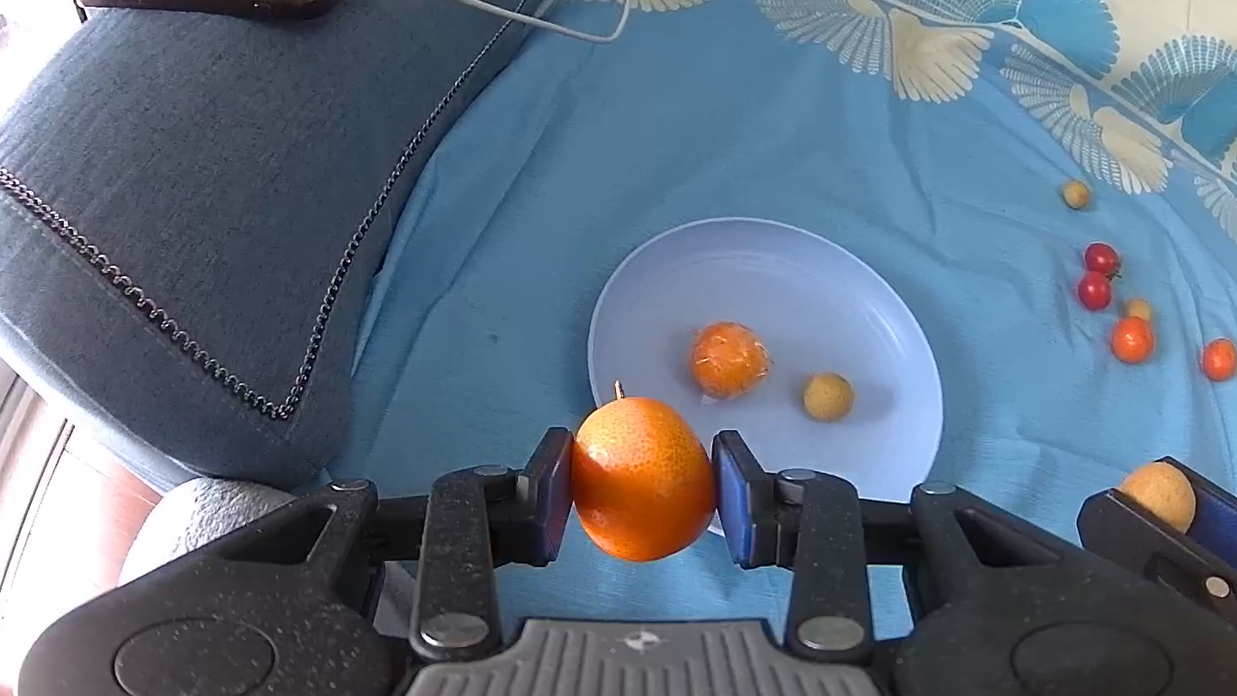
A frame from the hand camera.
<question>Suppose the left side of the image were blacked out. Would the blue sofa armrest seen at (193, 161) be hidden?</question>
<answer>yes</answer>
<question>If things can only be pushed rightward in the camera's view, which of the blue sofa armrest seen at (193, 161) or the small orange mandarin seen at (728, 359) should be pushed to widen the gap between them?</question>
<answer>the small orange mandarin</answer>
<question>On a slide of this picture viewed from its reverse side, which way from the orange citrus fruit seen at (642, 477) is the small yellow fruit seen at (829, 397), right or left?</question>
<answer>left</answer>
